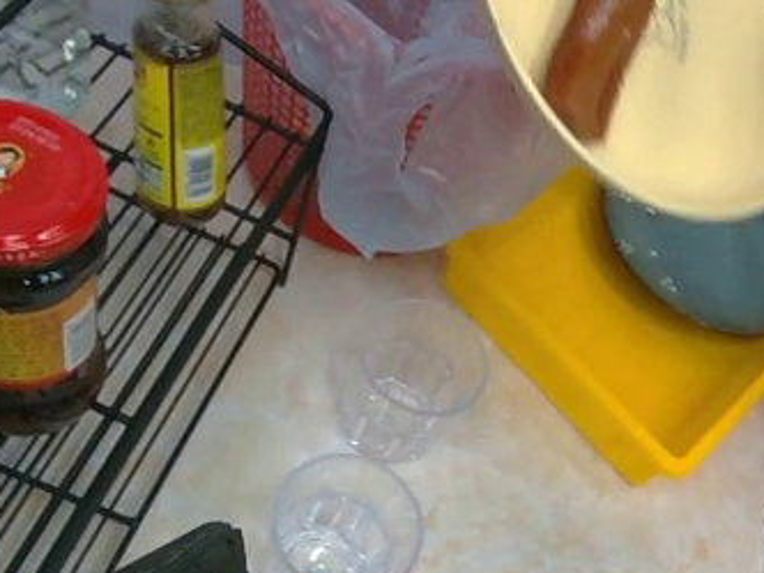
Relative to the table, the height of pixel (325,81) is 18.8 centimetres.
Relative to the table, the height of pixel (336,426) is 0.0 centimetres.
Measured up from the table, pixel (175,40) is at 25.2 centimetres.
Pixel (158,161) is 18.6 centimetres above the table.
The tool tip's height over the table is 40.4 centimetres.
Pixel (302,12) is 21.3 centimetres above the table.
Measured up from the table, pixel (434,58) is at 22.6 centimetres.
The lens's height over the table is 53.4 centimetres.
